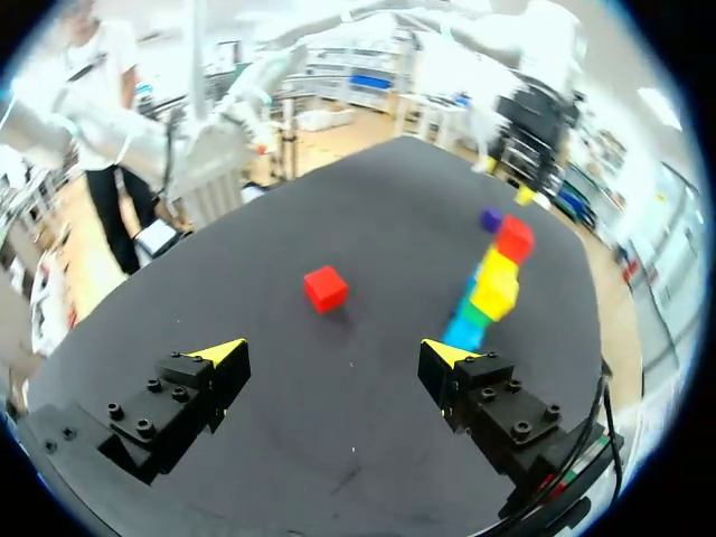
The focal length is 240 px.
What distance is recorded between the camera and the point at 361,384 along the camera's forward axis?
7.48 inches

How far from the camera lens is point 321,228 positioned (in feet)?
1.05

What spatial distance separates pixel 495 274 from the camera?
0.17 meters

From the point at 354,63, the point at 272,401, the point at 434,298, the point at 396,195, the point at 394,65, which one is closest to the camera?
the point at 272,401

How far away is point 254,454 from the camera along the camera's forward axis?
13.4 centimetres

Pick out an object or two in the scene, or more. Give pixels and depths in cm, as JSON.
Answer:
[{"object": "loose red cube", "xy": [327, 288], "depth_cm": 22.2}]

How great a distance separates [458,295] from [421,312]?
0.202 ft

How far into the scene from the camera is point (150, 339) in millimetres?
180

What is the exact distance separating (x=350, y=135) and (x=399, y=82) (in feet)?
6.30

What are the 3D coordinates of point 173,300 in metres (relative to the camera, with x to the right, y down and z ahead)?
(-0.193, 0.046, 0.217)

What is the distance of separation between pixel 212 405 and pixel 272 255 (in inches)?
8.96

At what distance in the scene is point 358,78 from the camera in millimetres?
3681

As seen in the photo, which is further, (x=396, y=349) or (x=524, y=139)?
(x=524, y=139)

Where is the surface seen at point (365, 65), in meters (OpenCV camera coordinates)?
(0.437, -3.852, 3.480)

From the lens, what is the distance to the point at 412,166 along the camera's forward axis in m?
0.50

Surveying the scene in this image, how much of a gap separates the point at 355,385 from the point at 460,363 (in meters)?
0.14

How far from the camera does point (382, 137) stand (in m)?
2.86

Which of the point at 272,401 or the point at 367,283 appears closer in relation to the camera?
the point at 272,401
